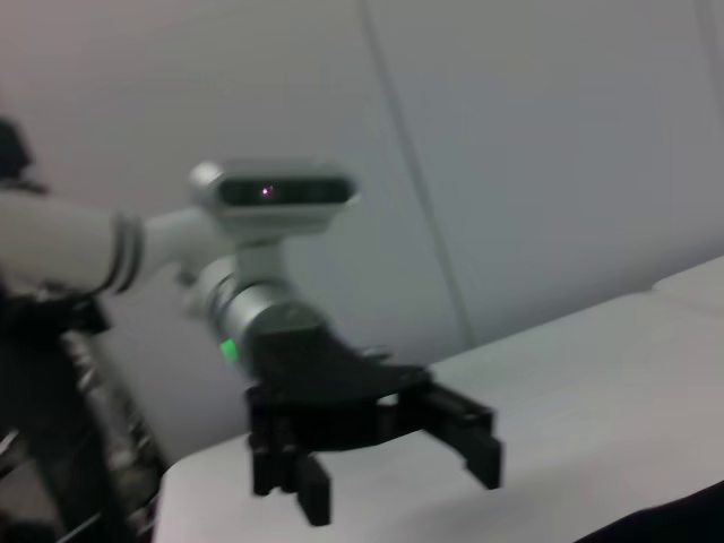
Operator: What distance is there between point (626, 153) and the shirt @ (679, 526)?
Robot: Approximately 52.8 centimeters.
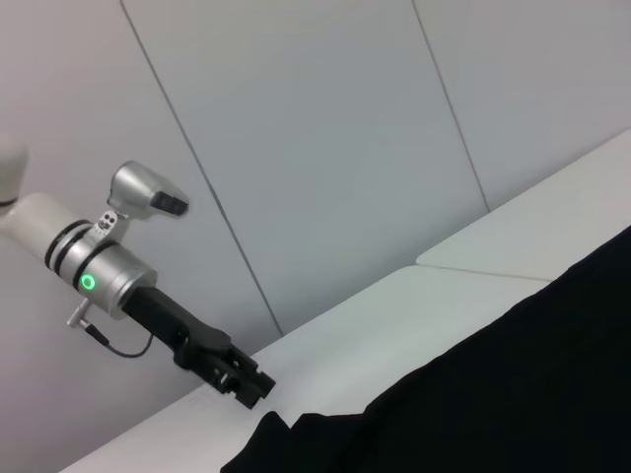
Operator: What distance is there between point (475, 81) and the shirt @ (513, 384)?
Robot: Approximately 59.9 centimeters.
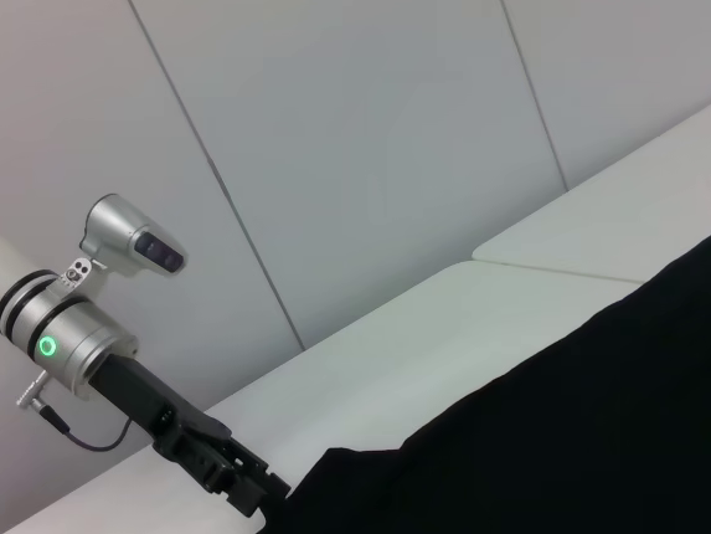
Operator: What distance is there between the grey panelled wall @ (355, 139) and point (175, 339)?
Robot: Approximately 29.6 centimeters.
